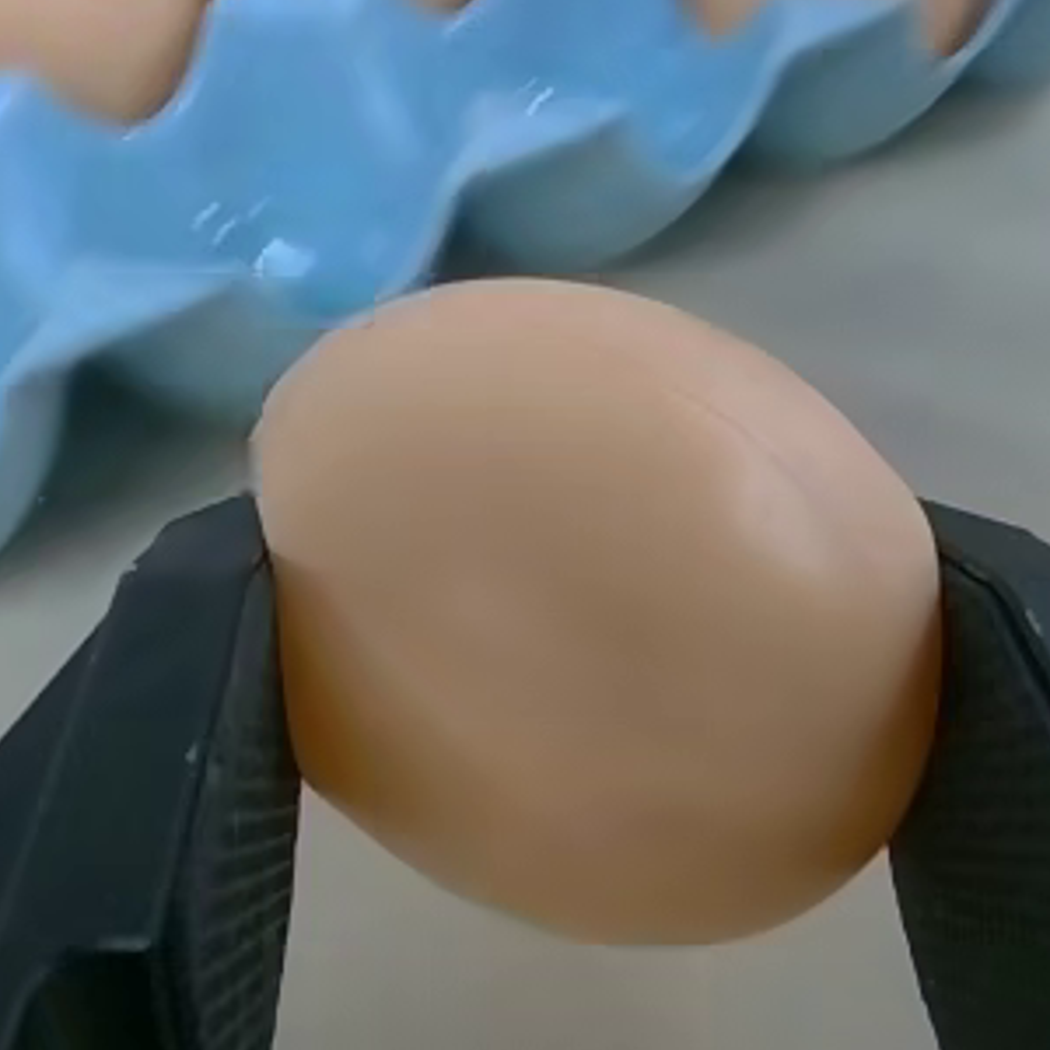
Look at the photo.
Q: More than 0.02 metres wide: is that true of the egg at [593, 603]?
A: Yes.
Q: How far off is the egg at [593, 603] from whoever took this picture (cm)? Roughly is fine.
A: 8 centimetres.
